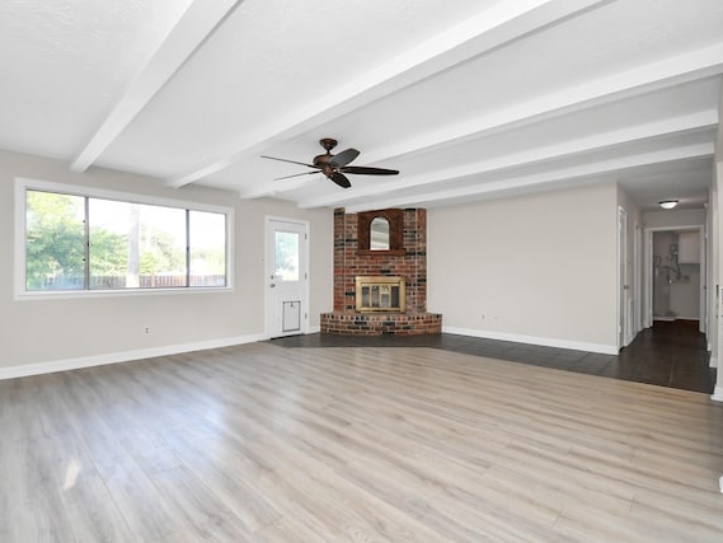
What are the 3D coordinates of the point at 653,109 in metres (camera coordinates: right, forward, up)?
(2.39, 3.21, 1.32)

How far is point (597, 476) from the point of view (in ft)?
7.12

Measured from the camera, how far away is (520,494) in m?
1.99

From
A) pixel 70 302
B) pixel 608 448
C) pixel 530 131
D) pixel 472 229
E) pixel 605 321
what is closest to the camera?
pixel 608 448

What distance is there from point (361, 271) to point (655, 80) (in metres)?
5.32

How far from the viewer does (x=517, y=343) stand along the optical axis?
19.8 ft

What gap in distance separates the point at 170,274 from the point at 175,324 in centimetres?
73

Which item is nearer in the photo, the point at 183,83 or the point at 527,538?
the point at 527,538

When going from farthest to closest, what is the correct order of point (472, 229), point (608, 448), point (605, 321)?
1. point (472, 229)
2. point (605, 321)
3. point (608, 448)

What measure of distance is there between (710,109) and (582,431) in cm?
279

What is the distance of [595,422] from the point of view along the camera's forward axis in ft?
9.60

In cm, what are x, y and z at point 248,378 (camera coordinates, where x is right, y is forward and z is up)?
(-123, 403, -116)

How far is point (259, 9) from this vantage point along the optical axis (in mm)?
1880

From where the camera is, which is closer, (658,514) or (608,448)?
(658,514)

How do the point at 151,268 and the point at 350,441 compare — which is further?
the point at 151,268

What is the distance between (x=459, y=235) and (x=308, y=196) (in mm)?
2804

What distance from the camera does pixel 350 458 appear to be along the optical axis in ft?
7.62

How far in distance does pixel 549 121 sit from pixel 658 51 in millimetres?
1043

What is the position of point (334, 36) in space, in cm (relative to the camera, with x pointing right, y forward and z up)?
(-15, 209, 131)

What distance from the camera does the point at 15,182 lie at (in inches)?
155

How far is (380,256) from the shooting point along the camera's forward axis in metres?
7.31

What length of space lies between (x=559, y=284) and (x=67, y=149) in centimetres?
656

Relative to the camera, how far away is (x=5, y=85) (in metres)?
2.54
